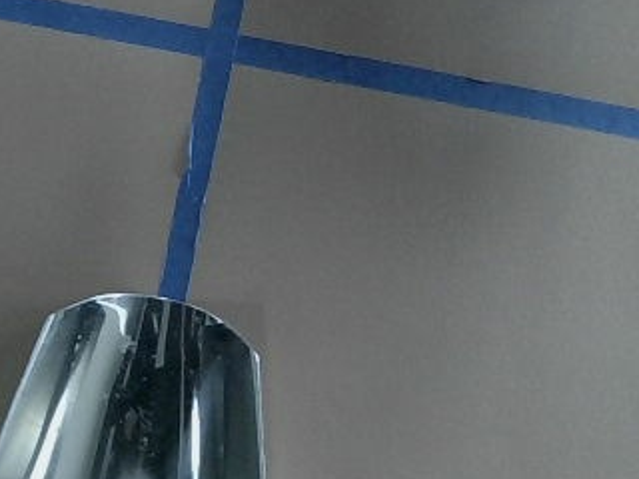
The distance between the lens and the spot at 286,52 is 32.6 centimeters.
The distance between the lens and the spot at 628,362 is 33.2 centimeters.
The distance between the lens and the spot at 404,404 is 32.1 centimeters.
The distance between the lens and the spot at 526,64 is 33.7 centimeters.
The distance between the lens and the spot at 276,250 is 31.9 centimeters.
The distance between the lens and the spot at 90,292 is 31.0 centimeters.
